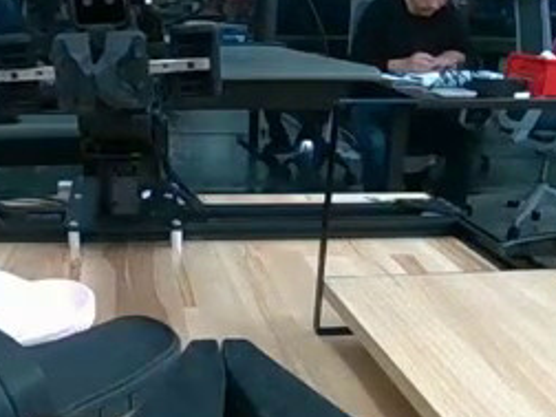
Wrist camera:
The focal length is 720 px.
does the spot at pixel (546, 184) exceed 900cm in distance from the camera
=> Nope.
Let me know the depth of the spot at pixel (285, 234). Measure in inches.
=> ~31in.
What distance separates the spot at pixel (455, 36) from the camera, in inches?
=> ~133in.
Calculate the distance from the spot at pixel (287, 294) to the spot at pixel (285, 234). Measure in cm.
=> ~16cm.
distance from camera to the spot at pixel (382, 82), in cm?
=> ~115cm.
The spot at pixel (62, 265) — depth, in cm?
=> ~66cm.
